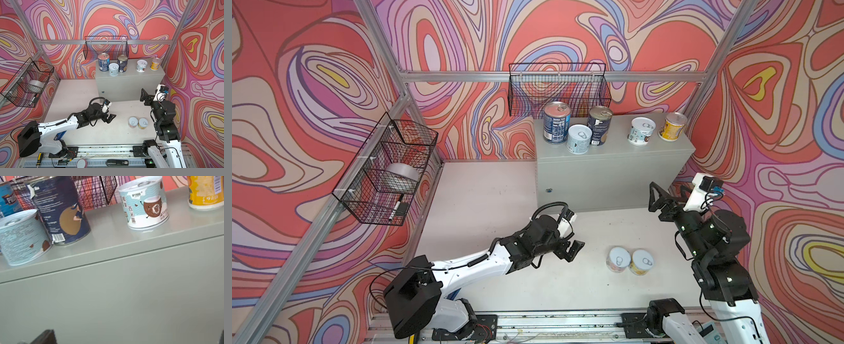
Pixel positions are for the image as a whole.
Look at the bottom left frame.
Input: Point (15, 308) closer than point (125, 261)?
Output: No
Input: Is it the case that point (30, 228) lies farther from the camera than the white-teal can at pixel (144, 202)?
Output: Yes
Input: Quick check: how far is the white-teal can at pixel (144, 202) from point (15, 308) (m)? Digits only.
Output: 0.298
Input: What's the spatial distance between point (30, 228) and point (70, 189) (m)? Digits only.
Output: 0.086
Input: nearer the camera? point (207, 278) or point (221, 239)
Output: point (221, 239)
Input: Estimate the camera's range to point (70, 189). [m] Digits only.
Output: 0.290
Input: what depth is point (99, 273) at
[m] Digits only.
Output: 0.295
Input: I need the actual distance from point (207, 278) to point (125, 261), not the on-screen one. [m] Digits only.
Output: 0.139
